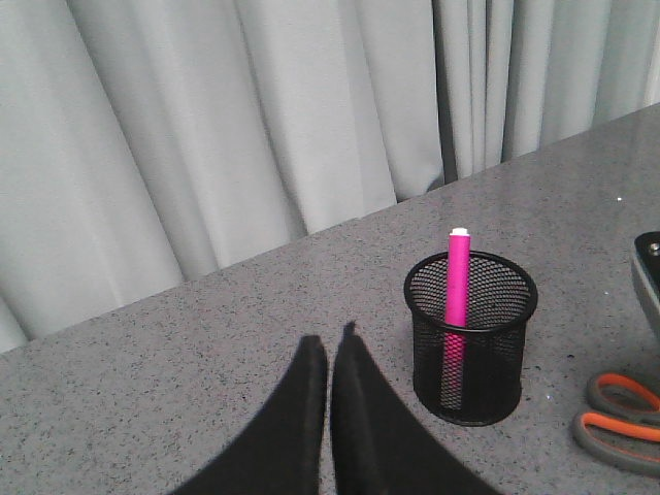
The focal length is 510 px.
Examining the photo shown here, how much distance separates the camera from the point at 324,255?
0.574 meters

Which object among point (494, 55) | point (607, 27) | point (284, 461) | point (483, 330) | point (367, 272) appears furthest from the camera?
point (607, 27)

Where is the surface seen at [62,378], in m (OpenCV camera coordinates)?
(-0.238, 0.135, 0.456)

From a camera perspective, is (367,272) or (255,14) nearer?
(255,14)

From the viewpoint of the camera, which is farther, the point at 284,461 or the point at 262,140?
the point at 262,140

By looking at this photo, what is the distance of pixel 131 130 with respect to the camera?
0.487 metres

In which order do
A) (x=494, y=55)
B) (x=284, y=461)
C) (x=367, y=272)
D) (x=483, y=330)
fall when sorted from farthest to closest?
(x=494, y=55) > (x=367, y=272) > (x=483, y=330) > (x=284, y=461)

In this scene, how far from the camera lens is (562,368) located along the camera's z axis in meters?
0.402

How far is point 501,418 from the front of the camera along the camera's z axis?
0.368 meters

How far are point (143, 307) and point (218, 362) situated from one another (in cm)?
12.7

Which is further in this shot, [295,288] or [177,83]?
[295,288]

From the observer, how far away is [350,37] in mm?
520

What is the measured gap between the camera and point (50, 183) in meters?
0.452

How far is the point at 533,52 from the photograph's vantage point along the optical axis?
67.7 centimetres

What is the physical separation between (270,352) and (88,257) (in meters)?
0.203

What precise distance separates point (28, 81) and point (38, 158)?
73 mm

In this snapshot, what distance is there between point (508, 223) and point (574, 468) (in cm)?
30.2

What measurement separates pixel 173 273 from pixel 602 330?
0.418 meters

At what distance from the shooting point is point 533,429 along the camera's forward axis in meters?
0.360

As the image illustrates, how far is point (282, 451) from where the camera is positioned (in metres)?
0.069

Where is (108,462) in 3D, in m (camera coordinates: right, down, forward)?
(-0.163, 0.173, 0.377)

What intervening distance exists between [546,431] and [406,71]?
0.424 m

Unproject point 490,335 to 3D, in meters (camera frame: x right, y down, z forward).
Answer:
(0.099, 0.067, 0.317)
